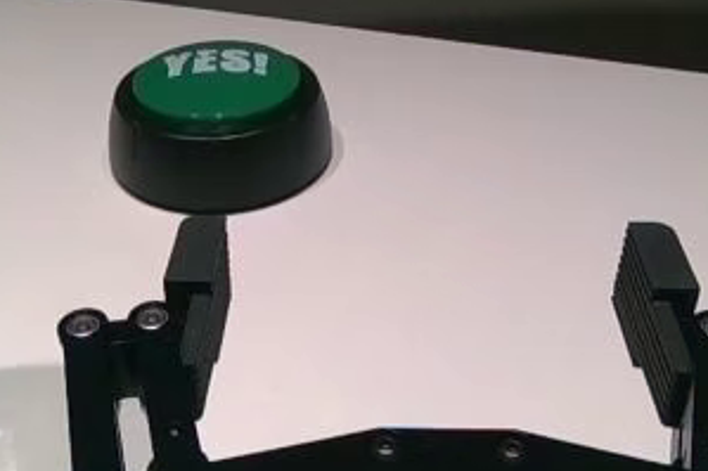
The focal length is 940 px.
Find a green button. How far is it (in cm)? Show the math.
Position in the image: (221, 128)
Opposite edges: (110, 127), (330, 127)
Apparent size = 330 - 110 = 220 px
Physical size ≈ 8.1 cm
Distance from the camera = focal length · physical size / apparent size = 940 · 8.1 / 220 = 34.6 cm
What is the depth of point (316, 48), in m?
0.45
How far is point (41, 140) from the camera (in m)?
0.39
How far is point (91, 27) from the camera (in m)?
0.48
